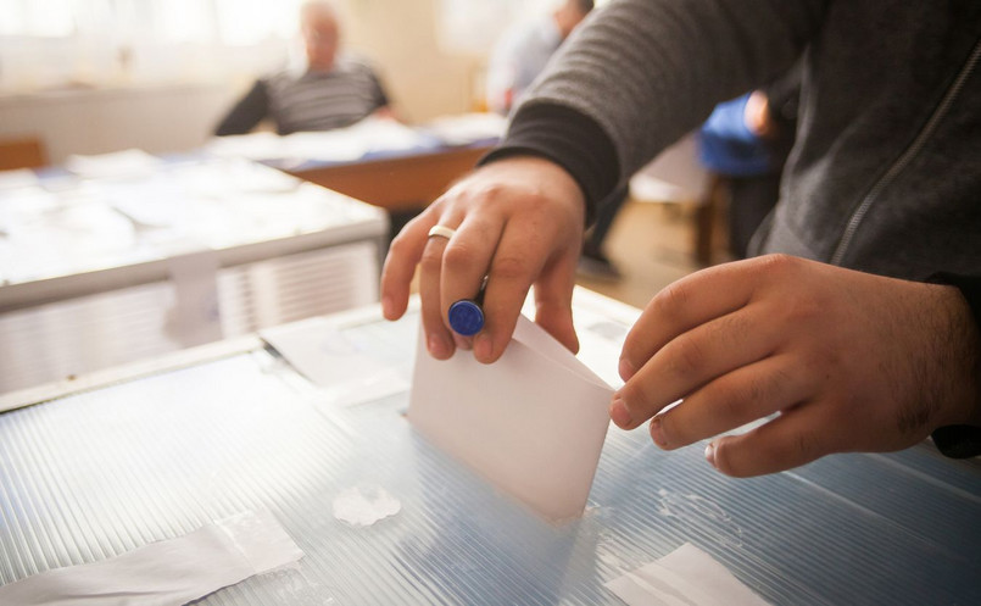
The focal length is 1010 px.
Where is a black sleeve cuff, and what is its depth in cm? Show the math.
Position in the image: (563, 148)
Edge pixels: (511, 121), (619, 176)
Size in pixels = sqrt((619 - 511)**2 + (176 - 121)**2) = 121 px
Actual size ~ 7.7 cm
Depth = focal length * actual size / size in pixels = 1010 * 7.7 / 121 = 64.3 cm
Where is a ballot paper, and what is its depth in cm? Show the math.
Position in the image: (518, 418)
Edge pixels: (416, 360), (596, 462)
Size in pixels = sqrt((596 - 416)**2 + (462 - 360)**2) = 207 px
Actual size ~ 11.5 cm
Depth = focal length * actual size / size in pixels = 1010 * 11.5 / 207 = 56.1 cm
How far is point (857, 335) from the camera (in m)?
0.49
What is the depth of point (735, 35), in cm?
68.7
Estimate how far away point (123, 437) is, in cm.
60.1
